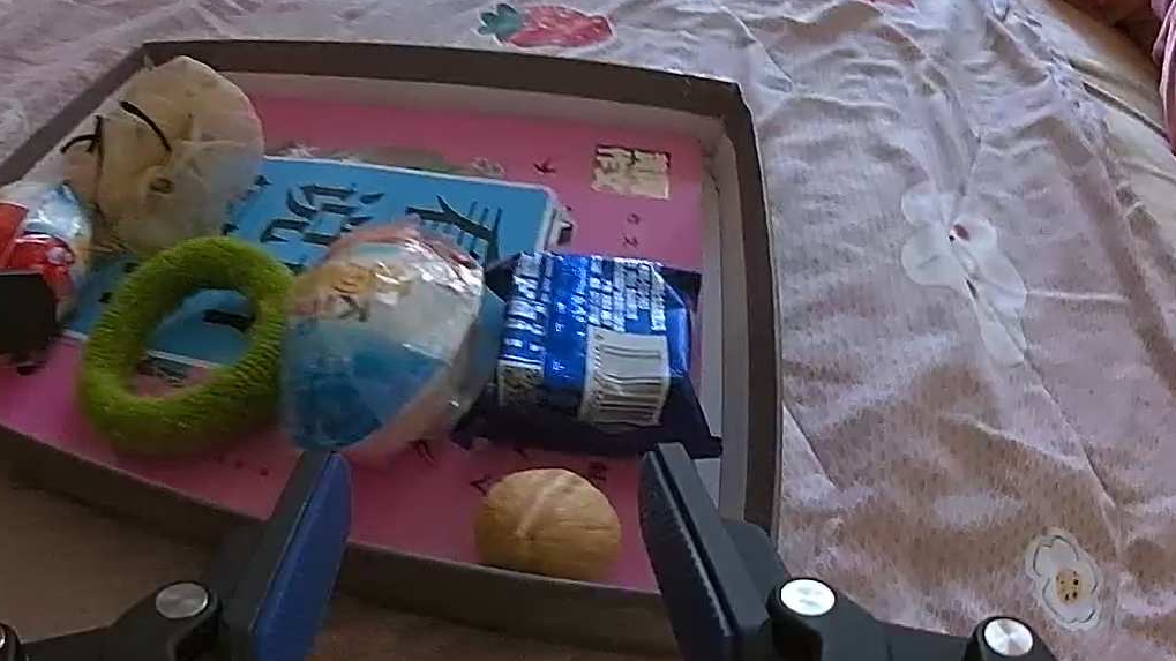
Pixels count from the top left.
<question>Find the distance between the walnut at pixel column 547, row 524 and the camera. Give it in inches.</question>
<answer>5.5</answer>
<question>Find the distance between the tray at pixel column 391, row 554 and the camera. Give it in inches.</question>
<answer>5.4</answer>
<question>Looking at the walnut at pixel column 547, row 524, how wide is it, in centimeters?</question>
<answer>3.2</answer>
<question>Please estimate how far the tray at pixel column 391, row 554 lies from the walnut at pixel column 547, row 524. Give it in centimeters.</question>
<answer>3.3</answer>
